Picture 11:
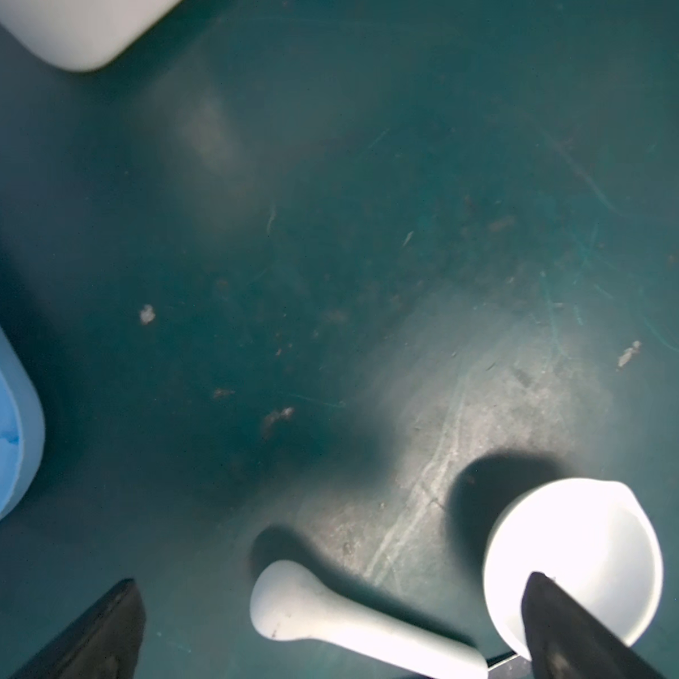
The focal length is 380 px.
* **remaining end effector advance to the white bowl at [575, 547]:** 3.6 centimeters.
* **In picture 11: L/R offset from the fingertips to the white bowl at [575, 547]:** 9.3 centimeters right.
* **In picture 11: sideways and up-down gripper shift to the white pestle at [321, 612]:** 0.1 centimeters left, 4.7 centimeters down.
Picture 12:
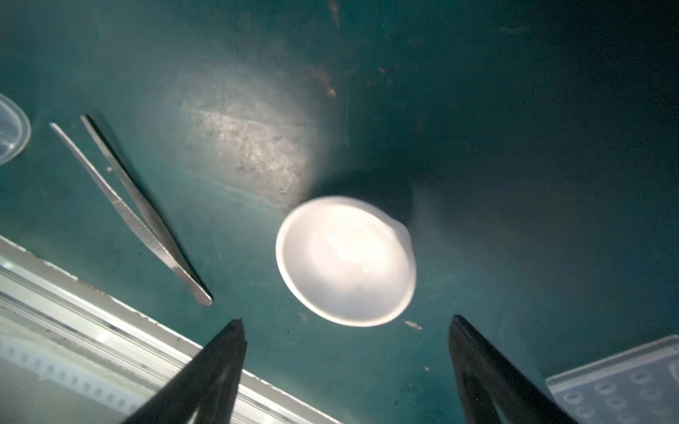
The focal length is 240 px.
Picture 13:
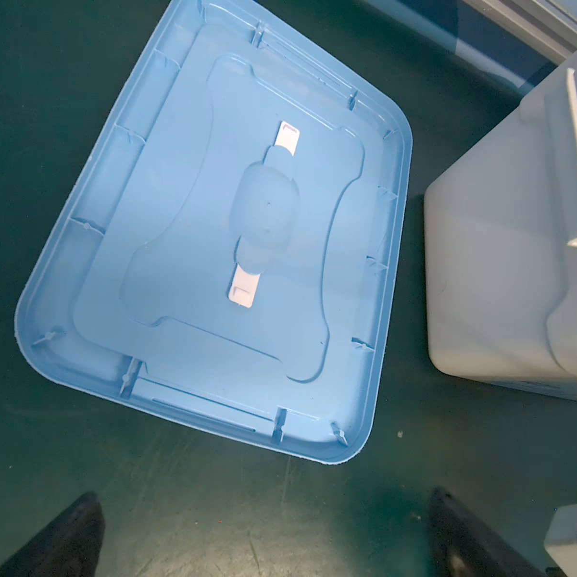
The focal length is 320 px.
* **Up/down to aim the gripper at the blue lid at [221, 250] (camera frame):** Up.
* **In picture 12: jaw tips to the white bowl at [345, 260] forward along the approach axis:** 3.9 centimeters.
